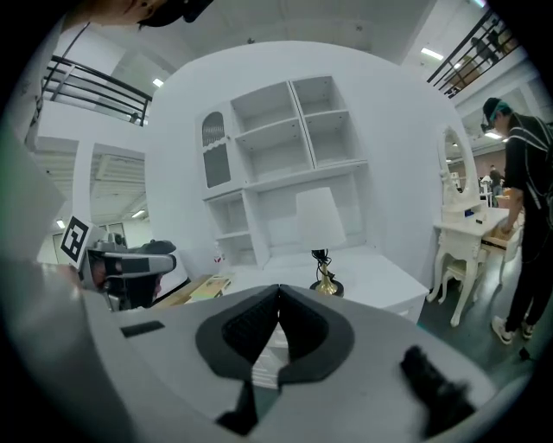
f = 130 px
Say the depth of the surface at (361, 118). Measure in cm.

Somewhere near 55.3 cm.

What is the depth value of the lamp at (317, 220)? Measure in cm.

About 36.8 cm.

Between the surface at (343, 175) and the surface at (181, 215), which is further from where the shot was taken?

The farther one is the surface at (181, 215).

